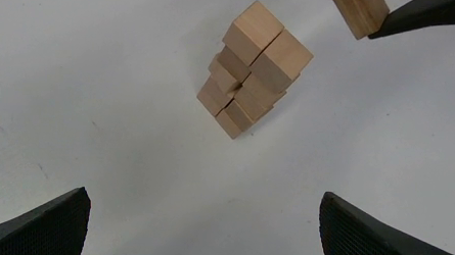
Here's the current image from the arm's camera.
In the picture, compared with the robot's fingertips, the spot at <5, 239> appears lower.
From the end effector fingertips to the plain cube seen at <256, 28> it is 18.3 cm.
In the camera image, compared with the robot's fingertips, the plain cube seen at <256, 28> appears higher.
